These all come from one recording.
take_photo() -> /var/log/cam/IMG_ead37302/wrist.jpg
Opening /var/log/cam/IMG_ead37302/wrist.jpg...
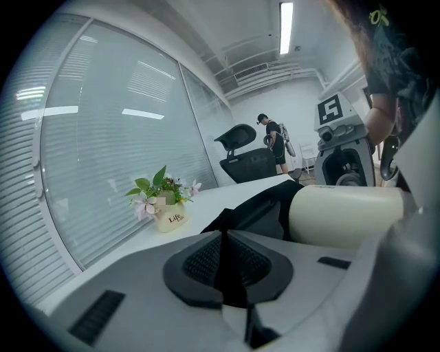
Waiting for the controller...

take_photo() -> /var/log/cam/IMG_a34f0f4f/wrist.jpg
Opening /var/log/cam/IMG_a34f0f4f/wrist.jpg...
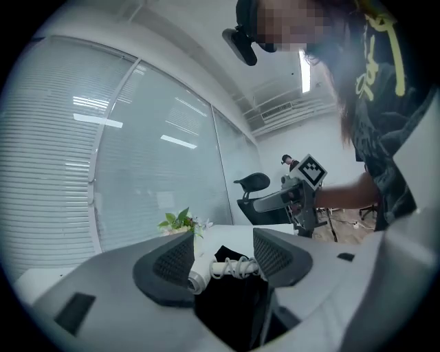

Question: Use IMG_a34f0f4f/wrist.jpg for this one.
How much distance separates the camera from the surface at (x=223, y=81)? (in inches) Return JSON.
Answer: {"value_in": 74.7}

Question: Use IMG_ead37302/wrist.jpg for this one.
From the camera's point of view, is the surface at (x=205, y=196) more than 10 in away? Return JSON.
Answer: {"value": true}

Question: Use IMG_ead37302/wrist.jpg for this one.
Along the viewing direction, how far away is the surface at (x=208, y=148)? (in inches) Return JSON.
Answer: {"value_in": 40.9}

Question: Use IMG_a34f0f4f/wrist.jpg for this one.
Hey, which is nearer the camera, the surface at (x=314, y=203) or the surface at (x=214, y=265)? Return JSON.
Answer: {"value": "surface at (x=314, y=203)"}

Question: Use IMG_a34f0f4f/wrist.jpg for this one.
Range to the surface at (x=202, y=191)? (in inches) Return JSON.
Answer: {"value_in": 33.5}

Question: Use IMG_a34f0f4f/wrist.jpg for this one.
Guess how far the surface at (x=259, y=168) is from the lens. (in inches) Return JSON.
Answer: {"value_in": 105.0}

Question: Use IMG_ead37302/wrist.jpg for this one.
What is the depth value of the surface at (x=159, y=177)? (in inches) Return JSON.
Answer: {"value_in": 11.6}

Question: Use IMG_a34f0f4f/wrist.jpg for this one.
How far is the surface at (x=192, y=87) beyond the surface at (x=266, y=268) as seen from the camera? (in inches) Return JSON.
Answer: {"value_in": 39.5}

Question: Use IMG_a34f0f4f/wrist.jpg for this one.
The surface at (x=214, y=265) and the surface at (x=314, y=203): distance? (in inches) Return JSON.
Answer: {"value_in": 11.1}

